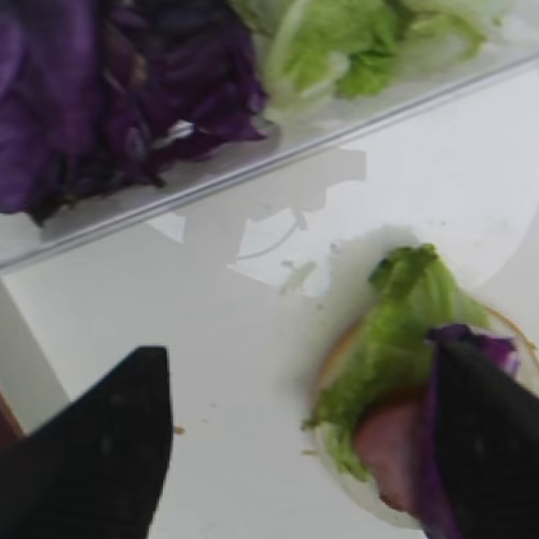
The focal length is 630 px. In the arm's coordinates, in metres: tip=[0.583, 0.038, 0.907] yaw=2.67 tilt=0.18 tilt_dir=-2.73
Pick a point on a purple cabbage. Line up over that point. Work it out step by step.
Purple cabbage: pixel (434, 508)
Where the gripper would land: (264, 249)
Gap right in the image ≈ 0.056 m
Gap up in the image ≈ -0.088 m
Image right, in the arm's axes = (cos(yaw), sin(yaw)) = (cos(2.67), sin(2.67)) = (-0.891, 0.454)
Image up, in the arm's axes = (-sin(yaw), cos(yaw)) = (-0.454, -0.891)
Move = gap right × image right + gap up × image up = 0.056 × (-0.891, 0.454) + (-0.088) × (-0.454, -0.891) = (-0.010, 0.104) m
Goal = tip + move = (0.583, 0.038) + (-0.010, 0.104) = (0.573, 0.142) m
Distance to move = √((-0.010)² + 0.104²) = 0.104 m
Lined up before the move (within 0.02 m)? 0.104 ≥ 0.02, so no
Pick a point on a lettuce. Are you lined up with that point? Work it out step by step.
Lettuce: pixel (420, 299)
Where the gripper would land: (264, 249)
Gap right in the image ≈ 0.050 m
Gap up in the image ≈ -0.013 m
Image right, in the arm's axes = (cos(yaw), sin(yaw)) = (cos(2.67), sin(2.67)) = (-0.891, 0.454)
Image up, in the arm's axes = (-sin(yaw), cos(yaw)) = (-0.454, -0.891)
Move = gap right × image right + gap up × image up = 0.050 × (-0.891, 0.454) + (-0.013) × (-0.454, -0.891) = (-0.039, 0.034) m
Goal = tip + move = (0.583, 0.038) + (-0.039, 0.034) = (0.544, 0.072) m
Distance to move = √((-0.039)² + 0.034²) = 0.052 m
Lined up (within 0.02 m)? 0.052 ≥ 0.02, so no
